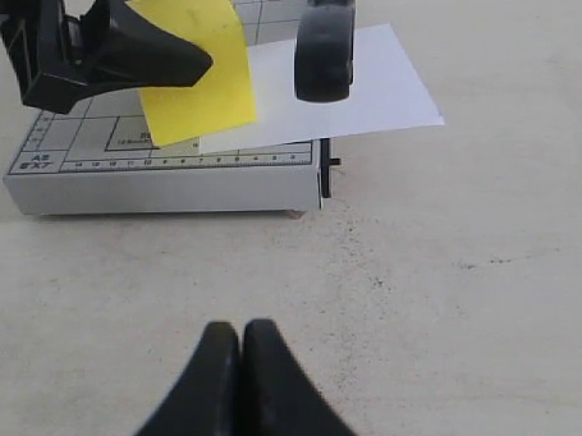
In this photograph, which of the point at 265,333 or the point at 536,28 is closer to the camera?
the point at 265,333

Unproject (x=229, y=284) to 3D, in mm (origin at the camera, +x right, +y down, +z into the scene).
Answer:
(-32, 34, 326)

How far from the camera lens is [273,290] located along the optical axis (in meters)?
0.320

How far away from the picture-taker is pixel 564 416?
0.875 feet

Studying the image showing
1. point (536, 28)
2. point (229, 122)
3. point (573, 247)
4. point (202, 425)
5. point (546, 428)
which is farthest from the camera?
point (536, 28)

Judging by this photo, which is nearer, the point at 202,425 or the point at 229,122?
the point at 202,425

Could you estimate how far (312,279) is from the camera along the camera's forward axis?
32.3 centimetres

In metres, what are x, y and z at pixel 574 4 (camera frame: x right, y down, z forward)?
(0.209, -0.159, 0.483)

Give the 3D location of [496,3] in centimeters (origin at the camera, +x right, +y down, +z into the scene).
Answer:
(15.7, -16.5, 49.6)

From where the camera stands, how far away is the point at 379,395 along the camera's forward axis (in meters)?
0.278

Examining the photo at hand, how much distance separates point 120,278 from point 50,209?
6.6 cm

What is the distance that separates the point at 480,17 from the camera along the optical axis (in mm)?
483

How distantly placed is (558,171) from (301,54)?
0.729ft

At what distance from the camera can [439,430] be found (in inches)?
10.46

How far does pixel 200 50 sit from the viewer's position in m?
0.314

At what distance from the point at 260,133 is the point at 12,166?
0.143 metres

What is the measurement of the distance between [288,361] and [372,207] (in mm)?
261

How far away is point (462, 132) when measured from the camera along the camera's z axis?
394mm

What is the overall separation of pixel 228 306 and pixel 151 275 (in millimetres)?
48

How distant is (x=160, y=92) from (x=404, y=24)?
0.785ft

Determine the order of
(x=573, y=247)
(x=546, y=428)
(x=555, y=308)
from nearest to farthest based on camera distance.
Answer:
1. (x=546, y=428)
2. (x=555, y=308)
3. (x=573, y=247)

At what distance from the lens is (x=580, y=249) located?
32.4cm

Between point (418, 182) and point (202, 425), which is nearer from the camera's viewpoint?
point (202, 425)
